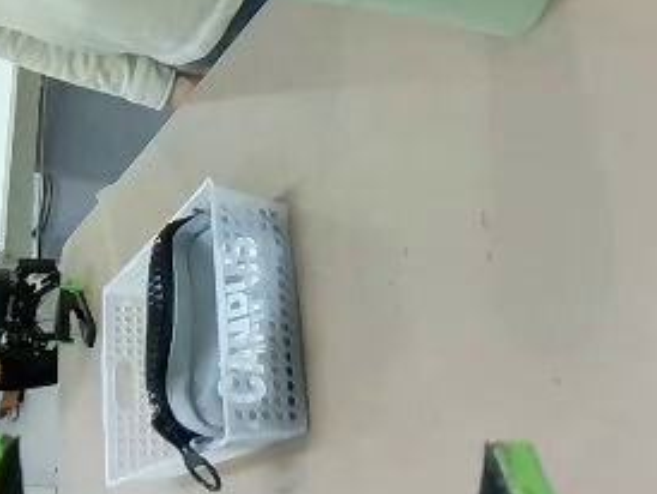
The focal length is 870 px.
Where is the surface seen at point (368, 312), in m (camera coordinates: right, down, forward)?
(0.026, 0.043, 0.565)

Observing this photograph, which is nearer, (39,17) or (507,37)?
(507,37)

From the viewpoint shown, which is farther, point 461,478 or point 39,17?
point 39,17

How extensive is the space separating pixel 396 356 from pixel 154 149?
484 mm

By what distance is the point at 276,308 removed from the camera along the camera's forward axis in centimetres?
62.5

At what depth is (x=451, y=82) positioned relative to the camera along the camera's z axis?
510 millimetres

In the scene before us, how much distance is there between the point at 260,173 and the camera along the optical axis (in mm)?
711

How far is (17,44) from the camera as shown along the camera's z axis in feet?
2.84

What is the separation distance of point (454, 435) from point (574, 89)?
196mm

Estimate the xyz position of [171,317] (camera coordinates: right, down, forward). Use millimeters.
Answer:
(-114, 53, 633)

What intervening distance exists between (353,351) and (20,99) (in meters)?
1.68

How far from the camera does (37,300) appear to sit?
116.9 cm

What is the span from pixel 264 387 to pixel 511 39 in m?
0.28

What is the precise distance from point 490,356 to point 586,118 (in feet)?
0.44

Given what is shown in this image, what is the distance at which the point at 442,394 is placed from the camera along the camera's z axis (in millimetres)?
494

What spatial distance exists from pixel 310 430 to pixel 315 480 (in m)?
0.04

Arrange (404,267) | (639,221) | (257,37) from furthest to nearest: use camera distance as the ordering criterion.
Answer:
(257,37), (404,267), (639,221)

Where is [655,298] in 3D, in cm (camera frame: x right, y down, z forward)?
(14.7, 2.4, 37.4)

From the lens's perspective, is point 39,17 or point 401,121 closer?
point 401,121

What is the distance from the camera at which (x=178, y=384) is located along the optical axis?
0.61 m

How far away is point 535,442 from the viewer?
42.3 centimetres

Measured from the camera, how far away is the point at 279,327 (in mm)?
621

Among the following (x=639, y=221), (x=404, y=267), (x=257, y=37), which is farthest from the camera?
(x=257, y=37)
